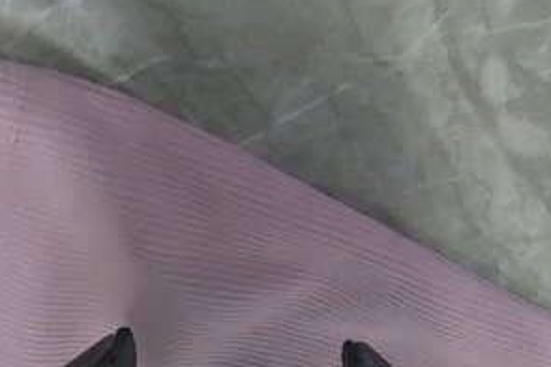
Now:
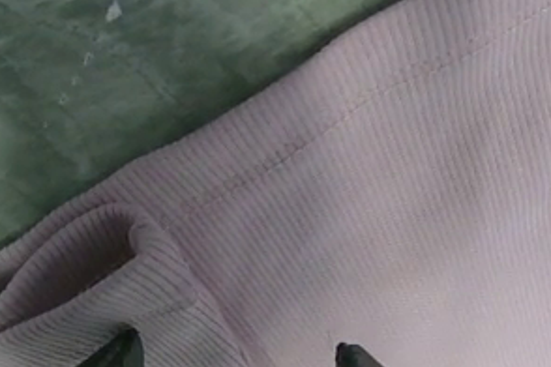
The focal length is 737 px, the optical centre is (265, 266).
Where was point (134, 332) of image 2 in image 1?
on the gripper
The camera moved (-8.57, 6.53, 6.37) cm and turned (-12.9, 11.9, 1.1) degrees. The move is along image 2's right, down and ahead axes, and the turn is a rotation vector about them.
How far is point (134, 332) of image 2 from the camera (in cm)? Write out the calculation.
Same point in image 1: it moves with the camera, so can't triangulate
Depth by eye: about 14.4 cm
